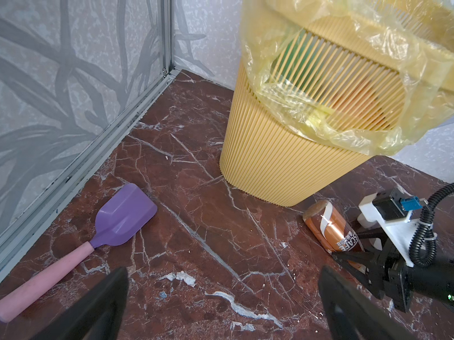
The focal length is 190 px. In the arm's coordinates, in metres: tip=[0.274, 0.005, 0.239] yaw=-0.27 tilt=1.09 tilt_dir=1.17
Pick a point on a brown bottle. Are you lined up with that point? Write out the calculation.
Brown bottle: at (331, 227)
Spot straight below the gripper: (184, 301)
Gap right in the image ≈ 0.251 m
Gap up in the image ≈ 0.103 m
Image right, in the arm's axes = (cos(yaw), sin(yaw)) = (cos(-0.27), sin(-0.27)) = (0.964, -0.267)
Image up, in the arm's axes = (-sin(yaw), cos(yaw)) = (0.267, 0.964)
Move = gap right · image right + gap up · image up = 0.251 · (0.964, -0.267) + 0.103 · (0.267, 0.964) = (0.269, 0.032) m
Target = tip + move = (0.274, 0.005) + (0.269, 0.032) = (0.543, 0.037) m
Length of the move = √(0.269² + 0.032²) = 0.271 m
Lined up (within 0.02 m)? 0.271 ≥ 0.02, so no
